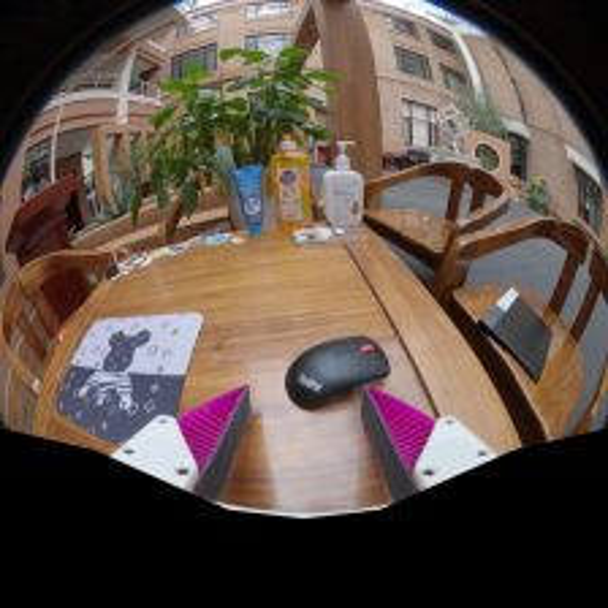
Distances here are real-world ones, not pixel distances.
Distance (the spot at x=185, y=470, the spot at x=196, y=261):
44.3 cm
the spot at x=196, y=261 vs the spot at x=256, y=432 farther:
the spot at x=196, y=261
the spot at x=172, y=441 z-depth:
7.9 cm
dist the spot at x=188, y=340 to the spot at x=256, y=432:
14.9 cm
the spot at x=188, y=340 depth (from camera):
26.6 cm
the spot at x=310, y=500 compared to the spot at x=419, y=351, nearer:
the spot at x=310, y=500
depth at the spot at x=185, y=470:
6.2 cm
